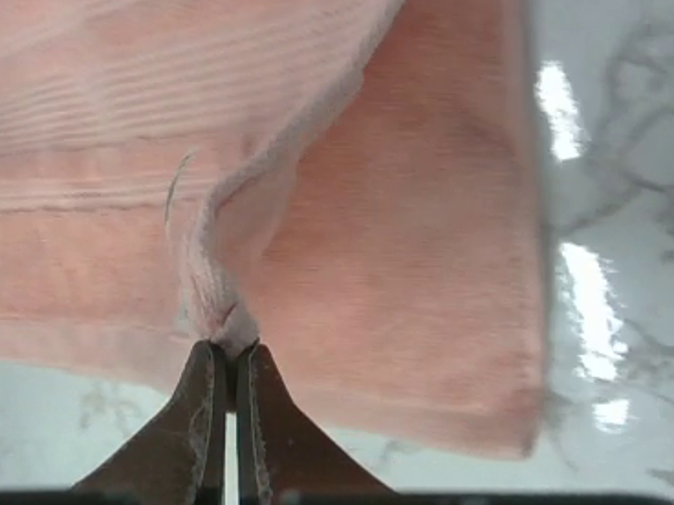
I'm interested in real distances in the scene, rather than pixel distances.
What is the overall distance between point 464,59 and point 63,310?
172mm

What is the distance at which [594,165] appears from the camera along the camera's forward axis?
0.171m

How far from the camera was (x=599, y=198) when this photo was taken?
17.2 centimetres

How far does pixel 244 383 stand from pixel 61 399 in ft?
0.898

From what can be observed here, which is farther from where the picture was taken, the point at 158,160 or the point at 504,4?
the point at 158,160

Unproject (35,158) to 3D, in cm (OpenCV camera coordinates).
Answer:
(-11.7, -3.7, 26.7)

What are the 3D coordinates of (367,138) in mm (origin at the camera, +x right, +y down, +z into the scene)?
(8, -31, 196)

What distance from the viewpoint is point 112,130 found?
24.6 cm

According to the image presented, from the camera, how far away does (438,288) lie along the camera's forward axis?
0.199 meters

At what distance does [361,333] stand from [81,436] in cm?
20.7

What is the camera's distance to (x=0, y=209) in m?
0.272

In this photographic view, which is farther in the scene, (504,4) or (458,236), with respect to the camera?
(458,236)

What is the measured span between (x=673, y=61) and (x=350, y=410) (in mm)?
130

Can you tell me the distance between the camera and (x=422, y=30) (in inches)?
7.13

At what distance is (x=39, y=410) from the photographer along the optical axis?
37.2 cm

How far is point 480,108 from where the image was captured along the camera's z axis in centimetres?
18.1

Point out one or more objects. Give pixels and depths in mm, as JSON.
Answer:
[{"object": "cloth", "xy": [209, 112], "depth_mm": 221}]

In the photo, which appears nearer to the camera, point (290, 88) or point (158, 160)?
point (290, 88)
